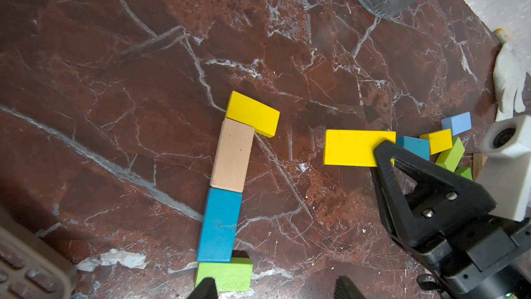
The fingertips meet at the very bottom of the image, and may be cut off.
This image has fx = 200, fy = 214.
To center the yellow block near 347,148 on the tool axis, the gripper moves 6.4 cm right and 2.4 cm up.
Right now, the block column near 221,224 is 9.9 cm from the gripper tips.
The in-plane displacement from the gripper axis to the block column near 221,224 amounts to 4.9 cm left and 3.2 cm down.
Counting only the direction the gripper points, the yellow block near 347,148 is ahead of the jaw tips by 10.8 cm.
